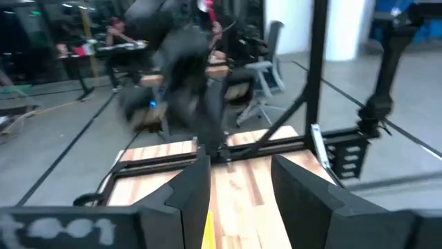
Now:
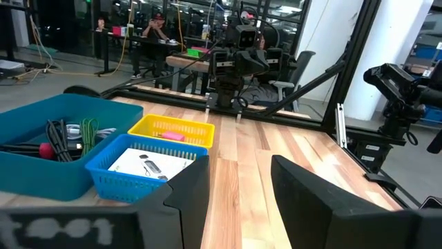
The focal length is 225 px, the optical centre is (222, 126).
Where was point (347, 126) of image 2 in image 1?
[327, 135]
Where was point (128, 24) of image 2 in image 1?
[89, 40]
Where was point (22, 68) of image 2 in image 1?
[7, 120]
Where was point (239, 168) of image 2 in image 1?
[242, 243]
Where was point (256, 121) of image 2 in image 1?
[246, 160]
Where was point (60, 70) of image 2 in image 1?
[42, 108]
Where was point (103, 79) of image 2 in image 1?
[87, 104]
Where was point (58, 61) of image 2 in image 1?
[36, 97]
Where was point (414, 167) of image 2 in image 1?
[405, 98]
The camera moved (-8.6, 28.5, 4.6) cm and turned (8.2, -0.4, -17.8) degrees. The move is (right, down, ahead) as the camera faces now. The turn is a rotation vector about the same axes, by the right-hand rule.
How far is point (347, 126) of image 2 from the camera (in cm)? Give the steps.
Match in image 1: (327, 135)
Lens distortion: small
With the camera's turn undone = (327, 135) rotated by (-8.2, 0.4, 17.8) degrees = (319, 200)
Disparity in y = 200 - 126 = 74 px
Pixels from centre = 200 - 126 = 74 px
Depth = (focal length * move down - pixels from centre * move ahead) / disparity = (225 * 28.5 - 74 * 4.6) / 74 = (6412.5 - 340.4) / 74 = 6072.1 / 74 = 82.1 cm
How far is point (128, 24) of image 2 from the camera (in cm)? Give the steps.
Match in image 1: (89, 40)
Lens distortion: small
With the camera's turn undone = (89, 40) rotated by (-8.2, 0.4, 17.8) degrees = (124, 41)
Disparity in y = 41 - 24 = 17 px
Pixels from centre = 41 - 126 = -85 px
Depth = (focal length * move down - pixels from centre * move ahead) / disparity = (225 * 28.5 - (-85) * 4.6) / 17 = (6412.5 - (-391)) / 17 = 6803.5 / 17 = 400.2 cm
